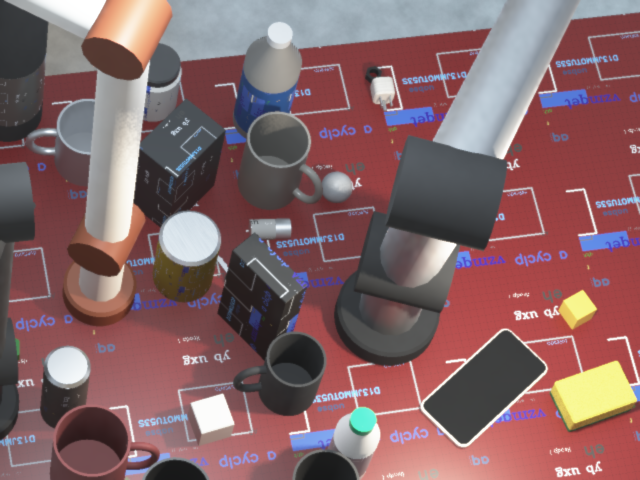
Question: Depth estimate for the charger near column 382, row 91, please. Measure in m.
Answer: 3.02 m

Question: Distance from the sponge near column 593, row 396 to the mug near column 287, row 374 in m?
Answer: 0.37 m

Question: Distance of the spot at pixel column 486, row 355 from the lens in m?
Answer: 2.90 m

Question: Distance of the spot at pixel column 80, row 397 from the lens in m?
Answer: 2.71 m

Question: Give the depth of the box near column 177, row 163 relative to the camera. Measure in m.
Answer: 2.81 m

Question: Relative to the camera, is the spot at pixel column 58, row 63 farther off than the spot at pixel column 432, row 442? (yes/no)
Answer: yes

